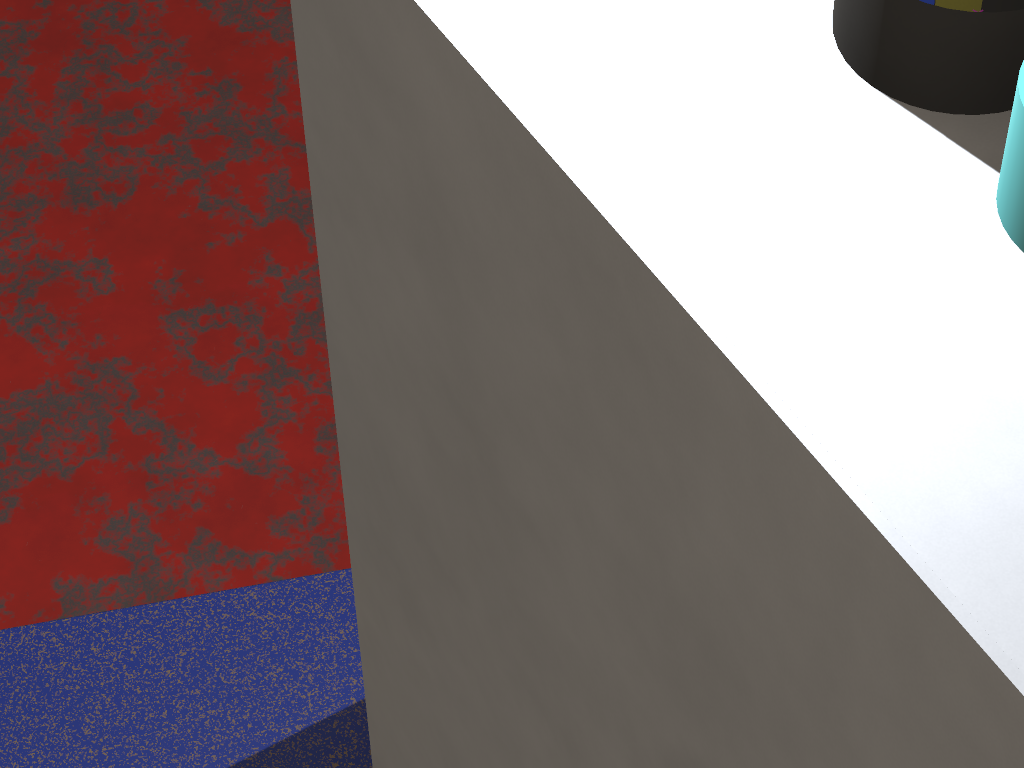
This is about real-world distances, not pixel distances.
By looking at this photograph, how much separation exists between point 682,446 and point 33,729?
0.666 metres

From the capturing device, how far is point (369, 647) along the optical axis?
46.14 inches

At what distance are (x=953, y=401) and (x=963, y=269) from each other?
0.048 metres

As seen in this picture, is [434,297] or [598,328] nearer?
[598,328]

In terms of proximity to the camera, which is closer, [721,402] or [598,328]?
[721,402]

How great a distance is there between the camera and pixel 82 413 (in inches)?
89.86

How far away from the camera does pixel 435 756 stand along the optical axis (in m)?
1.147

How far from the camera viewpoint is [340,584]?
1362 millimetres

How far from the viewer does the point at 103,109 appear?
2.540 m

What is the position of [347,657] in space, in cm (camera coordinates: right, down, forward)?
(-8.7, 14.5, 133.1)

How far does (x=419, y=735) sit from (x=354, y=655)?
0.592ft

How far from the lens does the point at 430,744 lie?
3.760ft

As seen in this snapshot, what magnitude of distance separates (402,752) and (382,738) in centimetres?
2.7

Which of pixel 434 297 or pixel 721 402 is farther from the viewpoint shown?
pixel 434 297

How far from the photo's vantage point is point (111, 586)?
2.157 metres

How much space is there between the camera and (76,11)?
2.637 meters

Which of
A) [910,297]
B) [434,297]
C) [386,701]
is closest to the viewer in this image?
[910,297]

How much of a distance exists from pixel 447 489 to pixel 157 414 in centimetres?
135.6

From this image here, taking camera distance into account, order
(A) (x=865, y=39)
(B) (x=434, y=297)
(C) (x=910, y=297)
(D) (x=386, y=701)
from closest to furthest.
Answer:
1. (C) (x=910, y=297)
2. (A) (x=865, y=39)
3. (B) (x=434, y=297)
4. (D) (x=386, y=701)

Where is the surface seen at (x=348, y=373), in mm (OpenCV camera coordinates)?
(-66, -4, 1012)

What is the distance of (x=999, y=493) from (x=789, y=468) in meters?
0.058

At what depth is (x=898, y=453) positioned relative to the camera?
65.7cm

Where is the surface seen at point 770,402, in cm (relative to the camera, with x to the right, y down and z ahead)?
(6.9, 0.5, 66.9)
